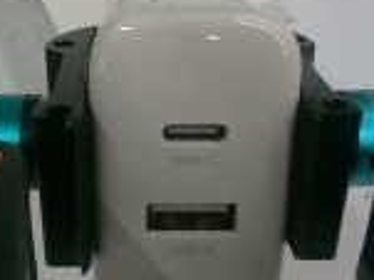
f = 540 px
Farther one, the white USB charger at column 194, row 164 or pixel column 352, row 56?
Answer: Pixel column 352, row 56.
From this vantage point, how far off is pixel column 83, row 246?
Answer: 9.1 centimeters.
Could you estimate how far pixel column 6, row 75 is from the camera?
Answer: 22.6 centimeters.
